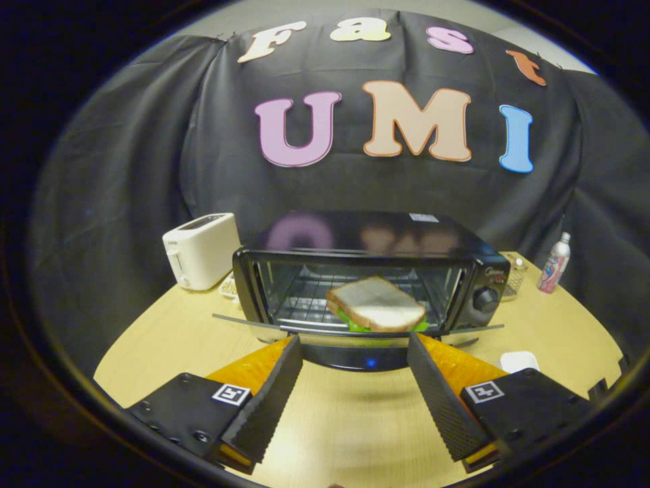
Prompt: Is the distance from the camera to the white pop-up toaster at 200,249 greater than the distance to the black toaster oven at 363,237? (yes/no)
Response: Yes

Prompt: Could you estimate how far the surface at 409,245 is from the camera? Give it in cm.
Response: 24.8 centimetres

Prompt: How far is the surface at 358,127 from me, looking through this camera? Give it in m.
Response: 0.581 metres

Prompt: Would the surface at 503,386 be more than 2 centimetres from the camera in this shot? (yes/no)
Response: Yes

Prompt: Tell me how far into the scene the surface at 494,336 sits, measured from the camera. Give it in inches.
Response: 11.3 inches

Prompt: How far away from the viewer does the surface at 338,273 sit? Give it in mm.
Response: 446 millimetres

